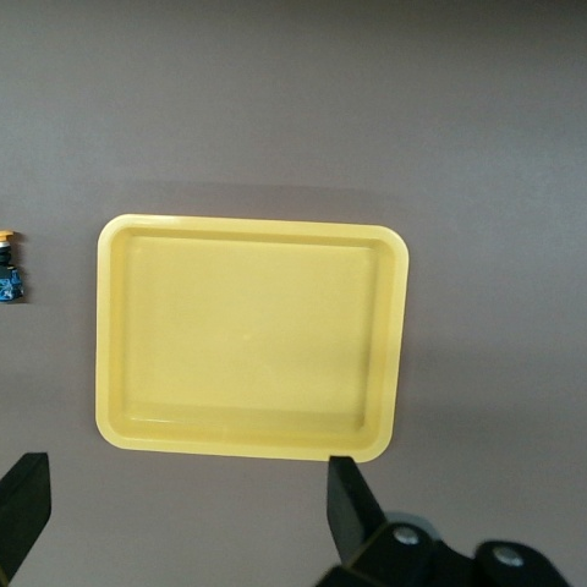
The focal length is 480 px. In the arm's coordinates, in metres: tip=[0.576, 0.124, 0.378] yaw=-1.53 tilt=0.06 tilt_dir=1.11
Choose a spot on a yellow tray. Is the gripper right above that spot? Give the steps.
Yellow tray: pixel (251, 333)
Where the gripper would land: (229, 317)
Error right in the picture ≈ 0.024 m
Error up in the picture ≈ -0.018 m
Picture right, in the arm's axes = (cos(yaw), sin(yaw)) = (cos(-1.53), sin(-1.53)) = (0.041, -0.999)
Picture up, in the arm's axes = (-sin(yaw), cos(yaw)) = (0.999, 0.041)
Move = error right × picture right + error up × picture up = 0.024 × (0.041, -0.999) + (-0.018) × (0.999, 0.041) = (-0.017, -0.025) m
Goal = tip + move = (0.576, 0.124) + (-0.017, -0.025) = (0.559, 0.099) m
Distance to move = √((-0.017)² + (-0.025)²) = 0.030 m
Lined up (within 0.02 m)? 0.030 ≥ 0.02, so no
